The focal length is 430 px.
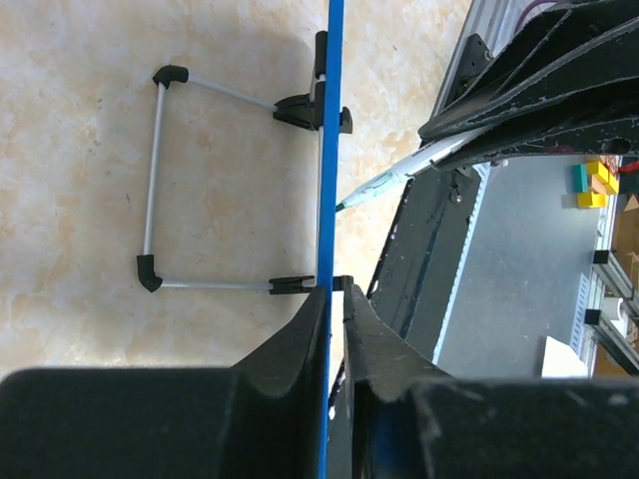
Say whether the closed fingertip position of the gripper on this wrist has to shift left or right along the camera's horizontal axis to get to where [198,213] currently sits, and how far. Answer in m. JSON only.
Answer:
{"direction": "left", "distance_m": 0.094}

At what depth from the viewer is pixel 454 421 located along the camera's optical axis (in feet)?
0.102

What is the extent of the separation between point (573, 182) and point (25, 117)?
0.818 m

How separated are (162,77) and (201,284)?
14.8cm

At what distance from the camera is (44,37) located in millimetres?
265

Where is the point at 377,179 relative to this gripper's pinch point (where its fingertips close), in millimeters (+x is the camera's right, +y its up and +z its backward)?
(22, 48, -54)

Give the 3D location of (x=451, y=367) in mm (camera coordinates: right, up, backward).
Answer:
(155, -150, -499)

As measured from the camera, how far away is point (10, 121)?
0.827 feet

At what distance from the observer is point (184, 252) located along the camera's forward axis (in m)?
0.312

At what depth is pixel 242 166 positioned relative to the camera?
345 mm

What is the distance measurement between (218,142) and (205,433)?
32.2cm

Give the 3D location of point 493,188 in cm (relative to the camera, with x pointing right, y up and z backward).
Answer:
(24.0, 7.1, -58.4)

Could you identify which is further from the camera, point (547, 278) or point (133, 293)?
point (547, 278)

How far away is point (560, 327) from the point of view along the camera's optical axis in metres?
0.694

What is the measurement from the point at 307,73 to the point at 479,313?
1.183 ft

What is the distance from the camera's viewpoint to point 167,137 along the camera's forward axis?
309mm

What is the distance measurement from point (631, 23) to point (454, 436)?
16.4 cm

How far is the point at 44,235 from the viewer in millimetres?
260

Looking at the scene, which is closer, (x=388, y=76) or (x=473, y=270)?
(x=388, y=76)

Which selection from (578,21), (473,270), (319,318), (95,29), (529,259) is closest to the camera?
(319,318)

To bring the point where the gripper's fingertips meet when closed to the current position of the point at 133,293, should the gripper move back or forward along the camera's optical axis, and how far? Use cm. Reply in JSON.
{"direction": "forward", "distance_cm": 13.9}

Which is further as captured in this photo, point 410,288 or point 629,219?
point 629,219

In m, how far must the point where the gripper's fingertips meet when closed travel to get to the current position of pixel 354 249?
0.272

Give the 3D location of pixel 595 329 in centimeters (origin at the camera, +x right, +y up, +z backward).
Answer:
(50.7, -16.6, -76.7)

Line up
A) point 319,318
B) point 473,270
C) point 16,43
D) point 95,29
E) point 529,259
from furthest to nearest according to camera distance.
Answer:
point 529,259, point 473,270, point 95,29, point 16,43, point 319,318

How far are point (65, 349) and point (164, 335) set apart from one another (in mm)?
59

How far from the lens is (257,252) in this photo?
34.9 cm
